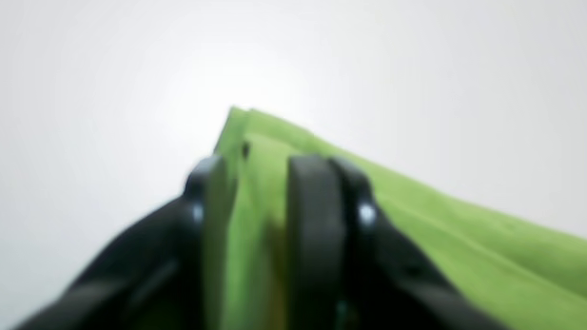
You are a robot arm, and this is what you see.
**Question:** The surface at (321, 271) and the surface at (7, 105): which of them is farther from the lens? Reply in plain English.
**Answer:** The surface at (7, 105) lies farther out.

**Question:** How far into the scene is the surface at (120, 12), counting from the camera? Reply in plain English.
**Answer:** About 173 mm from the camera.

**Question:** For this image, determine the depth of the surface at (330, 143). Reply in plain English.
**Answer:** About 173 mm.

